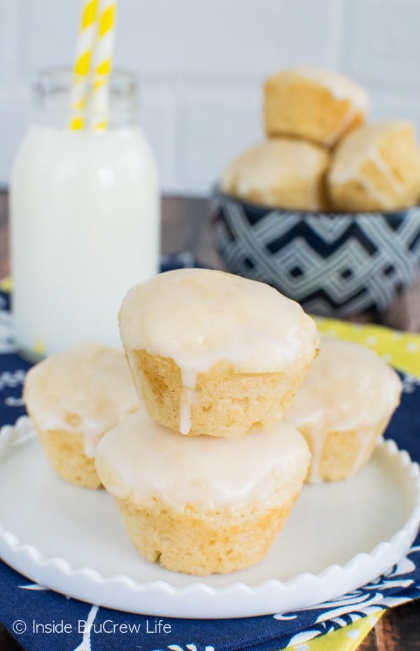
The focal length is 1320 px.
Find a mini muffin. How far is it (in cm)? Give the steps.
Location: (201, 492)
Endpoints: (102, 481), (295, 498)
Size in pixels = √((295 − 102)² + (498 − 481)²) = 194 px
True size ≈ 6.4 cm
Distance = focal length × true size ÷ size in pixels = 1320 × 6.4 ÷ 194 = 43.5 cm
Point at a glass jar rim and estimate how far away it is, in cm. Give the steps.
Location: (70, 78)
Endpoints: (32, 76), (137, 81)
Size in pixels = √((137 − 32)² + (81 − 76)²) = 105 px
True size ≈ 5.0 cm
Distance = focal length × true size ÷ size in pixels = 1320 × 5.0 ÷ 105 = 62.9 cm
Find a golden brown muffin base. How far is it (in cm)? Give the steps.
Location: (215, 395)
Endpoints: (136, 384), (290, 401)
Size in pixels = √((290 − 136)² + (401 − 384)²) = 155 px
True size ≈ 5.1 cm
Distance = focal length × true size ÷ size in pixels = 1320 × 5.1 ÷ 155 = 43.4 cm
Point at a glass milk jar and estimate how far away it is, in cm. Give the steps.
Location: (80, 217)
Endpoints: (65, 347), (113, 74)
Size in pixels = √((113 − 65)² + (347 − 74)²) = 277 px
True size ≈ 13.4 cm
Distance = focal length × true size ÷ size in pixels = 1320 × 13.4 ÷ 277 = 63.9 cm
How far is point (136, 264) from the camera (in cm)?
65.3
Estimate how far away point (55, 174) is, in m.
0.62
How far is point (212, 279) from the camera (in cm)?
43.7
